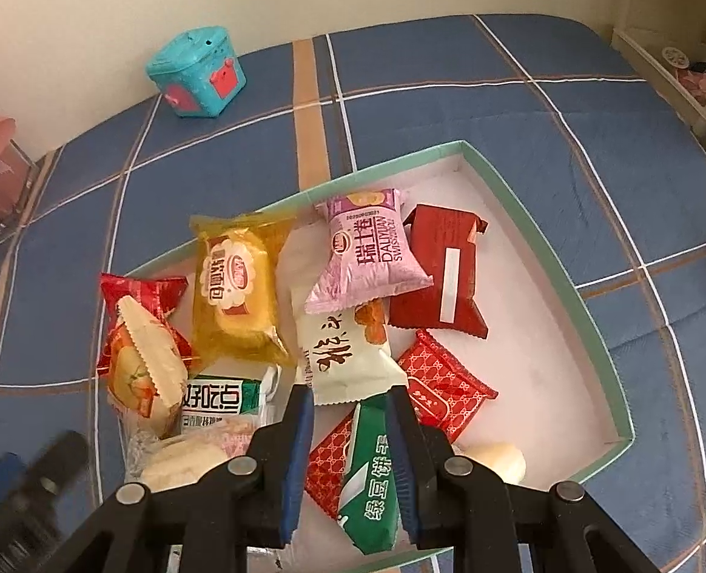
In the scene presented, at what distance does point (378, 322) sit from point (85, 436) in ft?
0.825

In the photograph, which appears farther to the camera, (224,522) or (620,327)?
(620,327)

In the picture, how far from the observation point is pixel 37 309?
0.292m

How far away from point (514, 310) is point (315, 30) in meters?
0.412

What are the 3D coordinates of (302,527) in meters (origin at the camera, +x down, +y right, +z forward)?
(0.139, -0.028, 0.183)

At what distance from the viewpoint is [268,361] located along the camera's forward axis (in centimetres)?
21.1

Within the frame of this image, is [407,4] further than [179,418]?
Yes

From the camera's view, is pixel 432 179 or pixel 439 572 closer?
pixel 439 572

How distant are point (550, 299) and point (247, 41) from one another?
1.481ft

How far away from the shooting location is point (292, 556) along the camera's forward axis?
0.575 ft

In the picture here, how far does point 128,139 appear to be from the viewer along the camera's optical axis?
1.228ft

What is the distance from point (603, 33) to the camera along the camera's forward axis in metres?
0.384

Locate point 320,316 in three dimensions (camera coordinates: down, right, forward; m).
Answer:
(0.018, -0.019, 0.216)

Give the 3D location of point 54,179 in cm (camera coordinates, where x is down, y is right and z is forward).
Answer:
(-15.5, -41.7, 38.6)

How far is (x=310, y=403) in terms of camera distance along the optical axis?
0.364 ft

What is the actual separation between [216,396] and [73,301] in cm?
21.5

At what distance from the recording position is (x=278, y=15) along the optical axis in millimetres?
366

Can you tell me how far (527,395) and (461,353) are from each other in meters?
0.049

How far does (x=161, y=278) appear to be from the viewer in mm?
257

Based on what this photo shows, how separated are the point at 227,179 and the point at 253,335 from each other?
0.542ft

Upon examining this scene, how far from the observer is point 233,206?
11.38 inches

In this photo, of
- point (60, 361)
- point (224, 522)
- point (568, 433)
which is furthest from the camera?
point (60, 361)

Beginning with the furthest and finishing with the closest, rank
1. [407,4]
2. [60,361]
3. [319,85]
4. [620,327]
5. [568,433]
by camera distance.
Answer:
[407,4]
[319,85]
[60,361]
[620,327]
[568,433]
